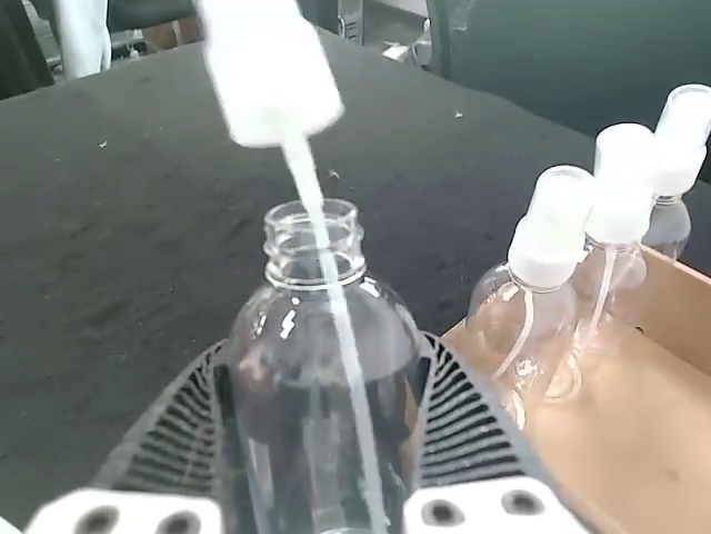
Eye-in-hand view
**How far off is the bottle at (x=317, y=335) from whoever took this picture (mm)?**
roughly 104 mm

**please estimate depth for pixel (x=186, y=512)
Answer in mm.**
roughly 74 mm

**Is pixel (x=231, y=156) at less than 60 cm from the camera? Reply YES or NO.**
YES

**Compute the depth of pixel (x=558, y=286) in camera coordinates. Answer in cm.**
roughly 17.4 cm

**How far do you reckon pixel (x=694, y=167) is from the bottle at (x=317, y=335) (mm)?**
roughly 182 mm

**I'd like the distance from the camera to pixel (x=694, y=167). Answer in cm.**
roughly 20.1 cm

